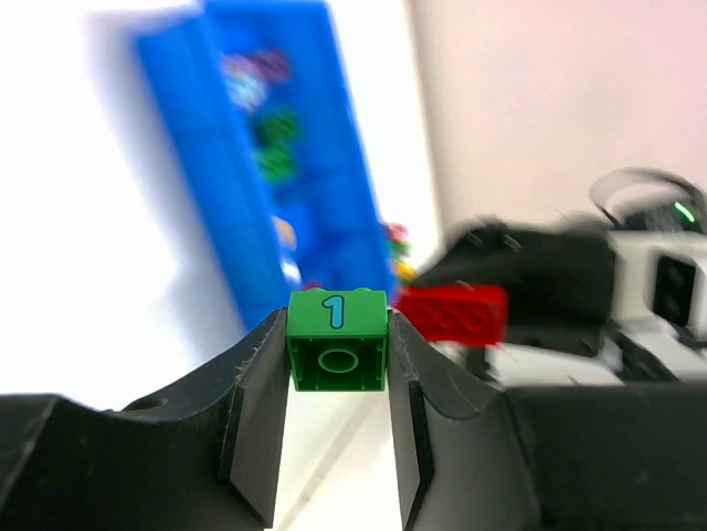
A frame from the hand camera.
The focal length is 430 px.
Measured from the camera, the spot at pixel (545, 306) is 11.3 inches away.
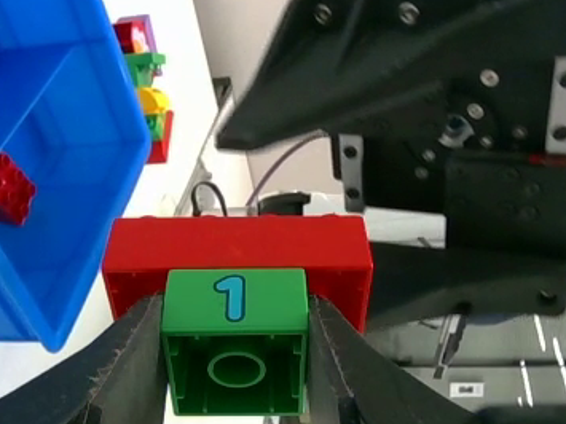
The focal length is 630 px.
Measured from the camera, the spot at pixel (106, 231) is 15.5 inches away.
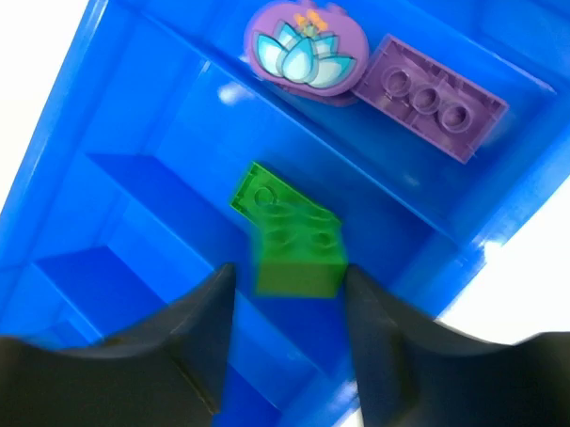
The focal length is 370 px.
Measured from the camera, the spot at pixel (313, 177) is 8.6 inches away.
